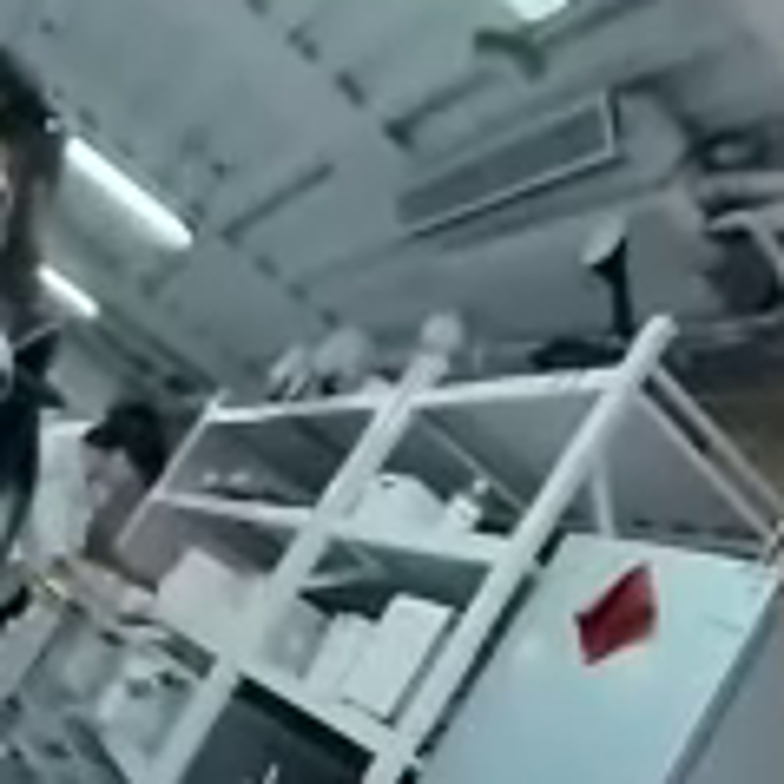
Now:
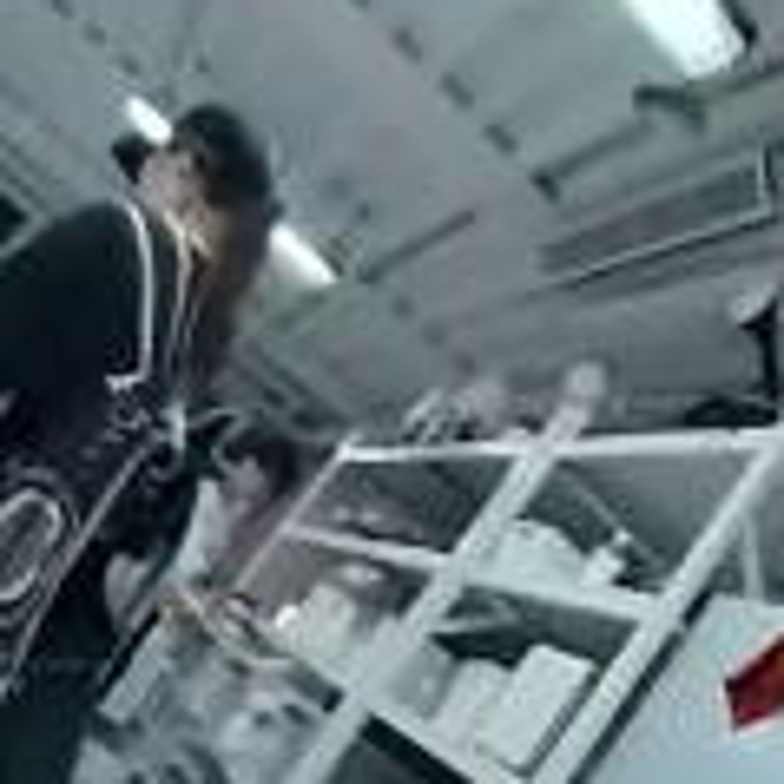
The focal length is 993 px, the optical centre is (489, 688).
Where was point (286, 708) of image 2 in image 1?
[161, 675]
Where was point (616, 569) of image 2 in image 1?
[475, 515]
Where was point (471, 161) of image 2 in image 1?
[322, 114]
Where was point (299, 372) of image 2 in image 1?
[168, 337]
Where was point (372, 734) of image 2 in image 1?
[245, 694]
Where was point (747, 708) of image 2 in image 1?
[599, 642]
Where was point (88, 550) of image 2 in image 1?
out of view
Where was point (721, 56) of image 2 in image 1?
out of view
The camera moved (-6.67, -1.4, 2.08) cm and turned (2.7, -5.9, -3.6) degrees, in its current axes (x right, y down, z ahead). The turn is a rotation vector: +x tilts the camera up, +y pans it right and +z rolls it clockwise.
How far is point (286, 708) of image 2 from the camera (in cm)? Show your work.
Match in image 1: (161, 675)
Lens distortion: too large to triangulate
Depth ≈ 298.2 cm
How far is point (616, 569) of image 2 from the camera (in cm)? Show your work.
Match in image 1: (475, 515)
Lens distortion: small
Corrected for the turn = (475, 515) rotated by (-2.7, 5.9, 3.6) degrees = (587, 565)
Parallax in x = 587 − 616 = -29 px
Pixels from centre = 587 − 489 = 98 px
Depth = (focal length × move right − pixels from centre × move ahead) / parallax = (993 × (-6.67) − 98 × 2.08) / (-29) = (-6623.31 − 203.84) / (-29) = -6827.15 / (-29) = 235.4 cm
